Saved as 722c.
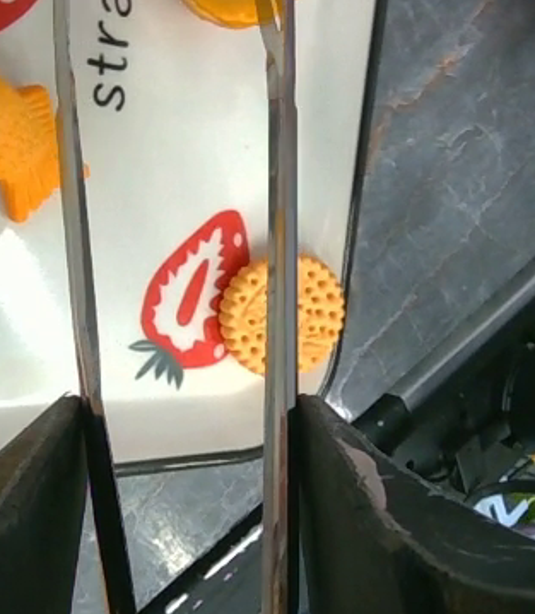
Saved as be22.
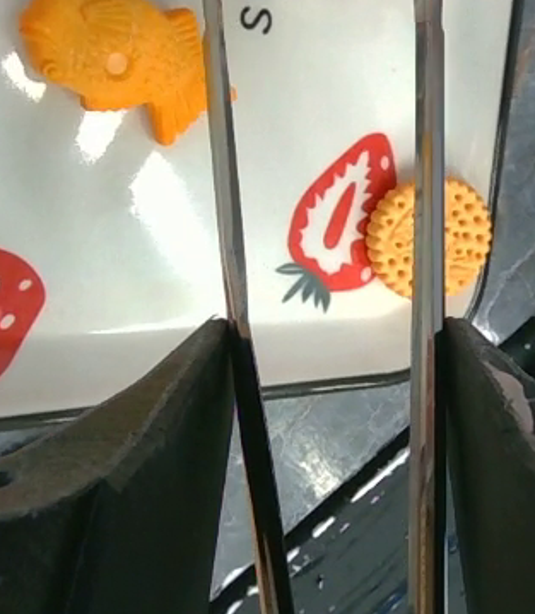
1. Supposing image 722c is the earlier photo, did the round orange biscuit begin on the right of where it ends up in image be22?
no
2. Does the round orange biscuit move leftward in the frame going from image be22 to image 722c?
yes
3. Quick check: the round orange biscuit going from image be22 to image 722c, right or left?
left
